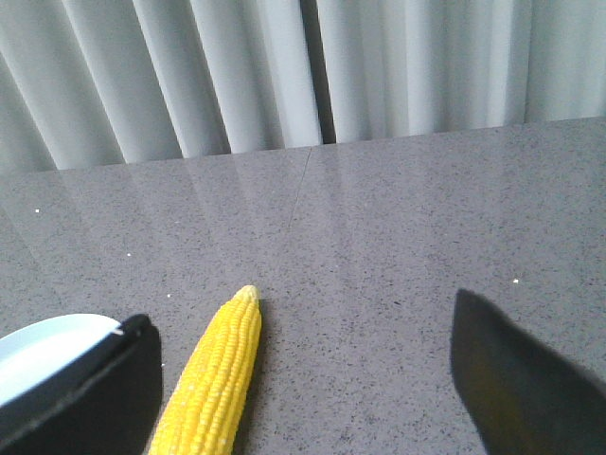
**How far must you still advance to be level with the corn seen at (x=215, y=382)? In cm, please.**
16.5

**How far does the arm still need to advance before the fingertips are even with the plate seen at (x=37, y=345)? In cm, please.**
27.1

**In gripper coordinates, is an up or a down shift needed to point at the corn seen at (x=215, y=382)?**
down

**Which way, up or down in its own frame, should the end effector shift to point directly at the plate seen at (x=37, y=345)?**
down

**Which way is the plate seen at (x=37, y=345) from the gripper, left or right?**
left

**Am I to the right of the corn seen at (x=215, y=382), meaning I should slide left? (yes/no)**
Yes.

